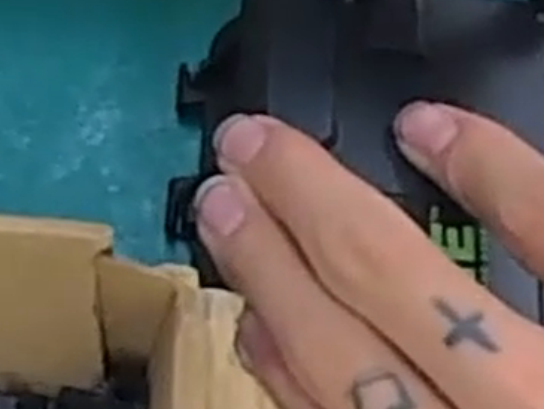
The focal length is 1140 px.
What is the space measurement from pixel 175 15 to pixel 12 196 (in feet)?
0.203

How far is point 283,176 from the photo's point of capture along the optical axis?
207 millimetres

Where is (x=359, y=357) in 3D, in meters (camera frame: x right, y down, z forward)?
(0.014, 0.024, 0.183)

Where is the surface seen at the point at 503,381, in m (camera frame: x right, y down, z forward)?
(0.034, 0.026, 0.169)

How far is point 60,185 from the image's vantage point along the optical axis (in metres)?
0.260

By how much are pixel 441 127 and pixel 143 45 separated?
0.087 m

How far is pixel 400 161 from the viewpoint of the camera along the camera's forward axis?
0.764 feet

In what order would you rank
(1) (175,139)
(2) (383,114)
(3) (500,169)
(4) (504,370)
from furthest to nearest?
(1) (175,139) > (2) (383,114) > (3) (500,169) > (4) (504,370)

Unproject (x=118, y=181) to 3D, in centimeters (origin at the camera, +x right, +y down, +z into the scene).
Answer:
(-3.5, -0.5, 26.2)

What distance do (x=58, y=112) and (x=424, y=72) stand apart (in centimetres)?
8.7

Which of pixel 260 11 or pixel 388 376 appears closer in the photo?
pixel 388 376

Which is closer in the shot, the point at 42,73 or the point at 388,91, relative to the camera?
the point at 388,91

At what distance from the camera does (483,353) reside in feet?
0.565

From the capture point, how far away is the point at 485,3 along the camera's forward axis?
0.834 ft

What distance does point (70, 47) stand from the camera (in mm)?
279

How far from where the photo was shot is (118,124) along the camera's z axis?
27.0 centimetres

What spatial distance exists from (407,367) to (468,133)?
0.200 feet

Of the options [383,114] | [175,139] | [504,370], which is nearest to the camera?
[504,370]

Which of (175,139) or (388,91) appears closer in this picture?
(388,91)

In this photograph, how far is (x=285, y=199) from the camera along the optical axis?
0.667 feet

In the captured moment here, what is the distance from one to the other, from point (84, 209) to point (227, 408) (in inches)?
3.57

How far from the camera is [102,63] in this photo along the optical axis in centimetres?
27.8
